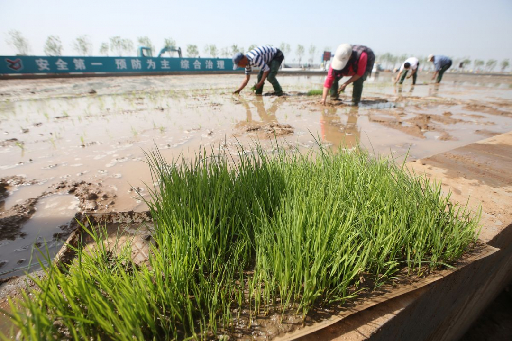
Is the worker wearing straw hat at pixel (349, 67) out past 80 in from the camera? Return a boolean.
true
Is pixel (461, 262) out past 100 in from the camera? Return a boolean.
false
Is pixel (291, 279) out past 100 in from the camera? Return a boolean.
false
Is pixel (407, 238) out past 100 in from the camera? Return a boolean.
false
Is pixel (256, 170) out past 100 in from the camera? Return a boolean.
false
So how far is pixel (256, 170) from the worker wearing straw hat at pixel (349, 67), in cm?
377.5
